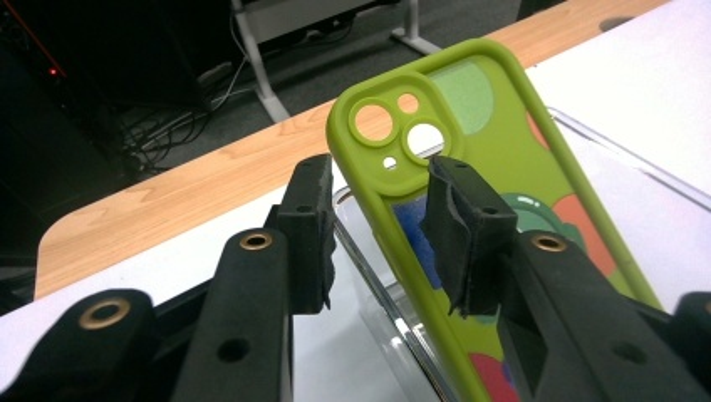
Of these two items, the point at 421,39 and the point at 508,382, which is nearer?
the point at 508,382

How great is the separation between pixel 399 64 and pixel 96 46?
1173mm

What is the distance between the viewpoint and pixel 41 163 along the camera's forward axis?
101.9 cm

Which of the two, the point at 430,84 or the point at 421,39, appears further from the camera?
the point at 421,39

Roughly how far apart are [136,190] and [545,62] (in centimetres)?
35.4

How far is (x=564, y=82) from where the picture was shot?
0.28m

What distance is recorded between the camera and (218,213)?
0.866 ft

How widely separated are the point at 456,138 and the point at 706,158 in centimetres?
19.2

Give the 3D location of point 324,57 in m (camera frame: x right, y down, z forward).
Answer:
(-0.151, -0.701, 1.770)

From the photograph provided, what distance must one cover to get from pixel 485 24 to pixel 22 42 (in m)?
1.84

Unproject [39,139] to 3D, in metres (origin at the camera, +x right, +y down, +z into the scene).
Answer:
(-0.873, -0.171, 0.997)

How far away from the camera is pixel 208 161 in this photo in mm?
308

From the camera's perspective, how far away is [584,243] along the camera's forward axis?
126 millimetres

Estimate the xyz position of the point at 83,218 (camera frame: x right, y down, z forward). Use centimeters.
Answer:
(-21.3, 1.3, 28.2)

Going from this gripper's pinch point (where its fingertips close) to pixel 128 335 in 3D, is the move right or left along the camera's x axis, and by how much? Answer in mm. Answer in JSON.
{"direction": "left", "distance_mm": 39}

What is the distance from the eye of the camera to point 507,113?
13.1cm

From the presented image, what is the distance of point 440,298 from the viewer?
0.12 meters

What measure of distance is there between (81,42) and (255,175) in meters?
1.45

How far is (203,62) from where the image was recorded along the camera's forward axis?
1.63 metres

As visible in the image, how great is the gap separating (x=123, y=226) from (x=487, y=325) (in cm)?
26.5

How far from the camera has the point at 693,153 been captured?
215mm

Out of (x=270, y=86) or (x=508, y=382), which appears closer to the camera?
(x=508, y=382)

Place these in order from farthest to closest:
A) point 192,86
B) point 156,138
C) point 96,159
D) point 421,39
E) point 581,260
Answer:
point 421,39
point 156,138
point 192,86
point 96,159
point 581,260

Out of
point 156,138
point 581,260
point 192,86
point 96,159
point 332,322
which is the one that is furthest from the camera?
point 156,138

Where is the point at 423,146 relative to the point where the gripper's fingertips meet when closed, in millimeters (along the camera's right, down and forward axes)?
(18, -14, 16)

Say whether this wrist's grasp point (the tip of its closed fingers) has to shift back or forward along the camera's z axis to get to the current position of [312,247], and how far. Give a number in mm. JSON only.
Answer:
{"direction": "back", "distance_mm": 27}

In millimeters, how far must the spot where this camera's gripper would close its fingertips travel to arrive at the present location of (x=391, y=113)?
30
